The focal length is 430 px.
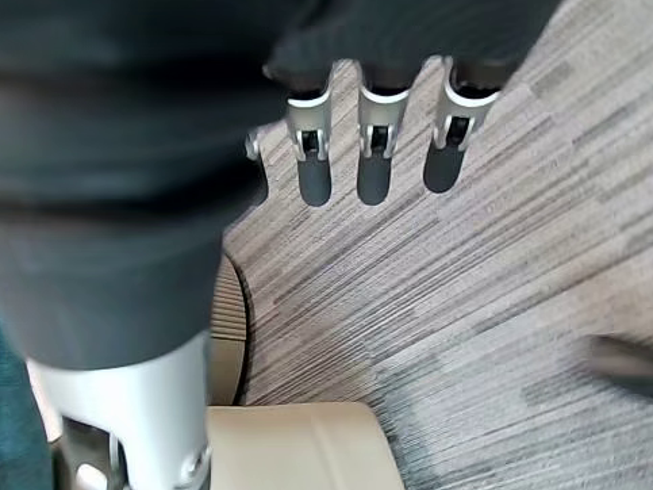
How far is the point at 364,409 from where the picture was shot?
69.7 cm

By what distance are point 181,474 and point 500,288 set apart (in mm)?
644

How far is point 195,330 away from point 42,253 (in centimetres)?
2.6

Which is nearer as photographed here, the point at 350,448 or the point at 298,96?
the point at 298,96

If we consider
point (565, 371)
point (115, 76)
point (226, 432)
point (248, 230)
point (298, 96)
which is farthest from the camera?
point (248, 230)

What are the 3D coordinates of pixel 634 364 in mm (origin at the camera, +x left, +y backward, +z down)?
(-371, -540, 147)

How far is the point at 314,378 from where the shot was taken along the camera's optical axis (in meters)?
0.790

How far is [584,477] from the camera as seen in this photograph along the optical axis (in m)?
0.538

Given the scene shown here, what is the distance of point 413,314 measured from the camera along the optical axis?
714mm

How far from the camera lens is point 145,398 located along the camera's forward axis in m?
0.060

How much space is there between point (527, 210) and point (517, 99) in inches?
7.10

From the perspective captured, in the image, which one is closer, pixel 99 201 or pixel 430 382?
pixel 99 201

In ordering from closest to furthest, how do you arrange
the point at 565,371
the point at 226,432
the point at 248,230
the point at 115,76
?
1. the point at 115,76
2. the point at 226,432
3. the point at 565,371
4. the point at 248,230

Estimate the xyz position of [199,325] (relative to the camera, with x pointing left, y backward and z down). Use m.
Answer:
(0.020, -0.066, 0.013)

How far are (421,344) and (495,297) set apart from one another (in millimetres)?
133

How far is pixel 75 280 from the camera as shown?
1.86 inches

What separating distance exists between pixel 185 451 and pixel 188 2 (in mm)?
66

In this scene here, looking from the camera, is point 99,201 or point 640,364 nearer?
point 99,201

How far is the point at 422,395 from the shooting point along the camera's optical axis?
0.669m

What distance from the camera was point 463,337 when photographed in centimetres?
66.1

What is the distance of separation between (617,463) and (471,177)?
1.426ft

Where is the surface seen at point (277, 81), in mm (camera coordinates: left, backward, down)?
(7, -64, -23)

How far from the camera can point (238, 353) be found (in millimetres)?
917
